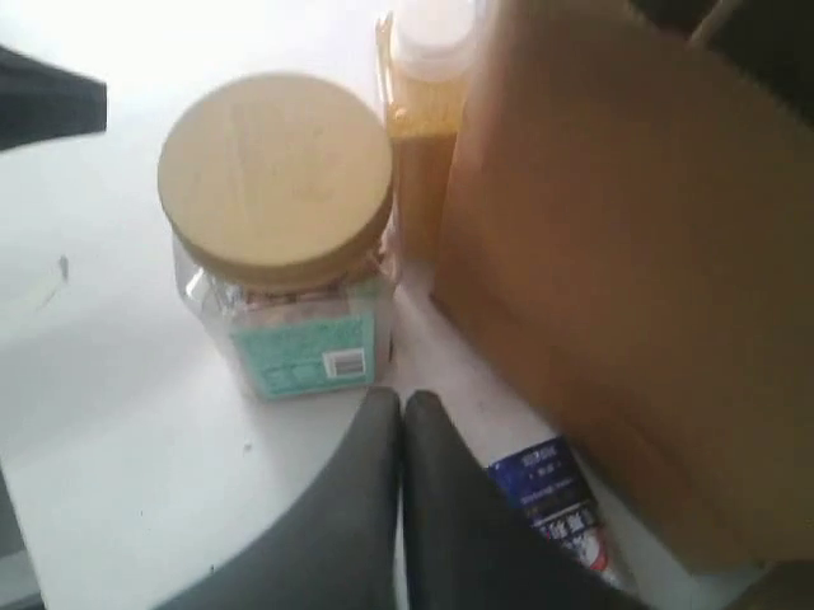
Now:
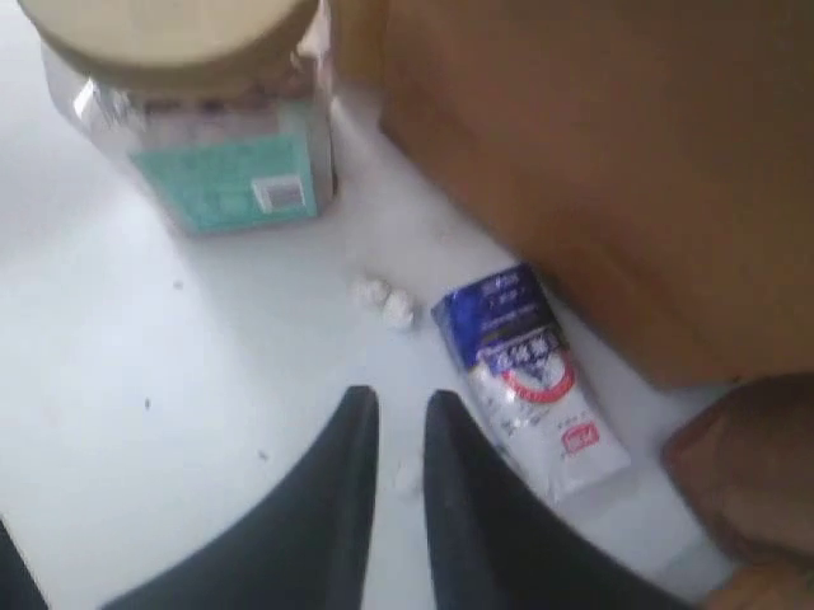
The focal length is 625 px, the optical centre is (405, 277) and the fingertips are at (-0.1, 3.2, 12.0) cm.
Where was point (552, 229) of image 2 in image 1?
[585, 406]
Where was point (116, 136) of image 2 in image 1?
[223, 319]
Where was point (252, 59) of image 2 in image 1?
[337, 258]
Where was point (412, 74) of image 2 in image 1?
[467, 263]
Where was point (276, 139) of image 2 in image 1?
[349, 319]
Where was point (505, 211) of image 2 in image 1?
[542, 386]
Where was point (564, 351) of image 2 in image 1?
[599, 529]
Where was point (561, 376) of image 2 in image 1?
[596, 556]
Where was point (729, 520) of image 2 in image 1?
out of view
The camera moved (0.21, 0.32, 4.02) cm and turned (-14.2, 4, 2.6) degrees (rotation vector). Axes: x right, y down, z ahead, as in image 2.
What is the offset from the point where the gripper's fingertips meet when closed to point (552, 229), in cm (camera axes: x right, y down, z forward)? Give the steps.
Match in image 1: (585, 406)
Lens distortion: small, but the parallax is too slight for a reliable depth
Depth by eye ≈ 28.0 cm
Right of the camera = (x - centre x) × depth / focal length = (552 - 405) × 28.0 / 625 = 6.6 cm
Down from the camera = (y - centre y) × depth / focal length = (229 - 277) × 28.0 / 625 = -2.2 cm
Offset = (right, down, depth) - fingertips = (6.6, -2.2, 28.0) - (-0.1, 3.2, 12.0) = (6.7, -5.4, 16.0) cm
Between the fingers? no
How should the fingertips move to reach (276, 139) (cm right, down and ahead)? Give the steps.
Match in image 1: (349, 319)
Lens distortion: small
Without the rotation = (349, 319) rotated by (14.2, -4, -2.6) degrees = (302, 166)
Disparity in y = 166 - 139 = 27 px
Pixels from centre = 166 - 277 = -111 px
Depth = (focal length × move down - pixels from centre × move ahead) / disparity = (625 × 0.32 - (-111) × 4.02) / 27 = (200 - (-446.22)) / 27 = 646.22 / 27 = 23.9 cm
Right of the camera = (x - centre x) × depth / focal length = (276 - 405) × 23.9 / 625 = -4.9 cm
Down from the camera = (y - centre y) × depth / focal length = (139 - 277) × 23.9 / 625 = -5.3 cm
Offset = (right, down, depth) - fingertips = (-4.9, -5.3, 23.9) - (-0.1, 3.2, 12.0) = (-4.8, -8.5, 11.9) cm
Between the fingers? no
